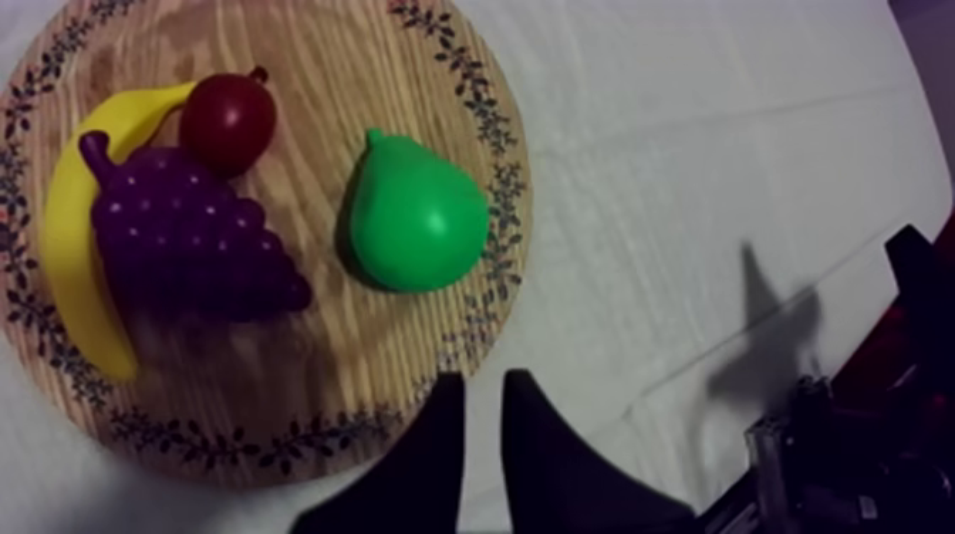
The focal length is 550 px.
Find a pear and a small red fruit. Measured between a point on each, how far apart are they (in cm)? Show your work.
Pear: at (417, 215), depth ≈ 24.9 cm
Small red fruit: at (228, 120), depth ≈ 23.0 cm
Gap across the image ≈ 9.9 cm
Depth gap = 24.9 − 23.0 = 1.9 cm
Distance = √(gap across the image² + depth gap²) = √(9.9² + 1.9²) = 10.1 cm
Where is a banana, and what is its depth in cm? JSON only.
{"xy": [66, 242], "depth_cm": 20.4}
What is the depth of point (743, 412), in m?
0.414
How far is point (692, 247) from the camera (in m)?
0.406
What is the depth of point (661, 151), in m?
0.403
